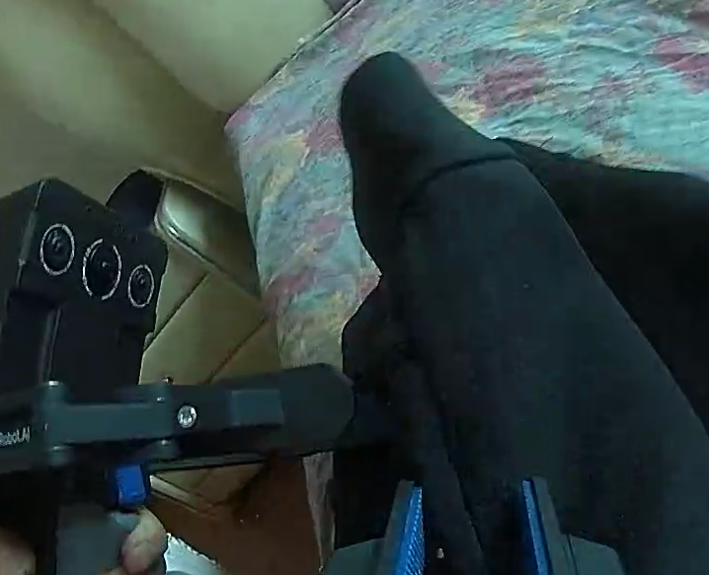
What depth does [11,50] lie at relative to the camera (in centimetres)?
57.9

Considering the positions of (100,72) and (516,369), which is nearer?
(516,369)

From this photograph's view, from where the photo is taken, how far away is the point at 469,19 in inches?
16.52

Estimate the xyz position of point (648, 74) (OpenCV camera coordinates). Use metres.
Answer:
(0.128, -0.101, 0.243)

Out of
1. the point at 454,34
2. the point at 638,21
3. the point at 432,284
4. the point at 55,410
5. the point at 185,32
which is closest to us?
the point at 55,410

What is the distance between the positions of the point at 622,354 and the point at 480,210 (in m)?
0.06

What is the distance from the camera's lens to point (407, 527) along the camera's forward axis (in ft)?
0.32

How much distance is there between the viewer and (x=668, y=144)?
210 millimetres

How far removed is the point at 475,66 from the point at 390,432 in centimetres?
26.7

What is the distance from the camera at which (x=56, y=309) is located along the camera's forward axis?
0.614ft

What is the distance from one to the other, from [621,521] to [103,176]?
0.83 meters

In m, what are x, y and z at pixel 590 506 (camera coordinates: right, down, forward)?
(0.046, 0.043, 0.109)

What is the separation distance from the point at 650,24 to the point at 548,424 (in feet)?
0.79

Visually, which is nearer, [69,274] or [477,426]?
[477,426]

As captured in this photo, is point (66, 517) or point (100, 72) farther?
point (100, 72)

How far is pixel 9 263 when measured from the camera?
0.568ft

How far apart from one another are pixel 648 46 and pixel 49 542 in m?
0.32

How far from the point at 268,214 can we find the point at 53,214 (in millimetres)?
269

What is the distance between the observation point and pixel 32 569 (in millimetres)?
149

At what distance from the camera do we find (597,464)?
0.11 meters

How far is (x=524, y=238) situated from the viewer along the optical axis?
158 millimetres

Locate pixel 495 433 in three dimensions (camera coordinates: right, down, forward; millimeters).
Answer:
(31, 32, 130)

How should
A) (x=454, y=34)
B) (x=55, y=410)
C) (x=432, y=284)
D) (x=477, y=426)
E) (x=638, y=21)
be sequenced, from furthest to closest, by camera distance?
(x=454, y=34) > (x=638, y=21) > (x=432, y=284) > (x=477, y=426) > (x=55, y=410)
